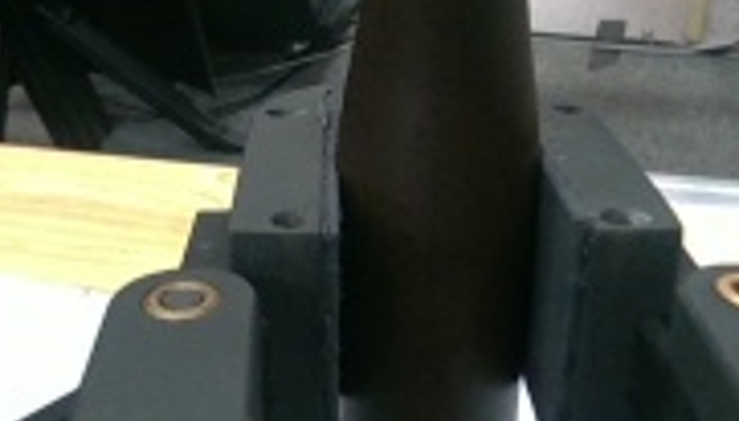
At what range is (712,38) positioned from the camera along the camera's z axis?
1.49 m

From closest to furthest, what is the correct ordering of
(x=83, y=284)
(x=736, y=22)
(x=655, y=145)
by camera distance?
(x=83, y=284), (x=655, y=145), (x=736, y=22)

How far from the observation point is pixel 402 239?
8.7cm

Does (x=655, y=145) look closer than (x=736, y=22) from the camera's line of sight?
Yes

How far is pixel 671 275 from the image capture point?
0.08 m

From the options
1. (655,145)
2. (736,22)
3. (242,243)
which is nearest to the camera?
(242,243)

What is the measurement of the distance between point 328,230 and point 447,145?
15mm

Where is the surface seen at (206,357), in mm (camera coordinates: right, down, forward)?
(-12, 11, 67)

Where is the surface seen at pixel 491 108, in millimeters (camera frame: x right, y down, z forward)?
(12, -10, 85)

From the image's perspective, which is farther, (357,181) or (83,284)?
(83,284)

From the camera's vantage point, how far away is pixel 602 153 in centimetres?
9.2

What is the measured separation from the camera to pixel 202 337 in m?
0.07

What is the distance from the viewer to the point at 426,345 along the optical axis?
0.293 feet

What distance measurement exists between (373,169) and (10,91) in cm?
158.9

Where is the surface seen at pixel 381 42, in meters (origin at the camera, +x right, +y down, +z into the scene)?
(0.001, -0.016, 0.085)

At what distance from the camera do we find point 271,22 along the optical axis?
1.46 metres

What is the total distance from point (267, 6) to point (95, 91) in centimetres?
33.6

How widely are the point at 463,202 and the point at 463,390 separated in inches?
0.78

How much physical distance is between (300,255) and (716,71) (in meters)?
1.49

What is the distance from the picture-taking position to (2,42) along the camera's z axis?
1.34 meters

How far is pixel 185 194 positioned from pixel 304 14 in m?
1.06

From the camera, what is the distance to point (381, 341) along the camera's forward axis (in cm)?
9.0

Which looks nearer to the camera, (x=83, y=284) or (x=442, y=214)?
(x=442, y=214)
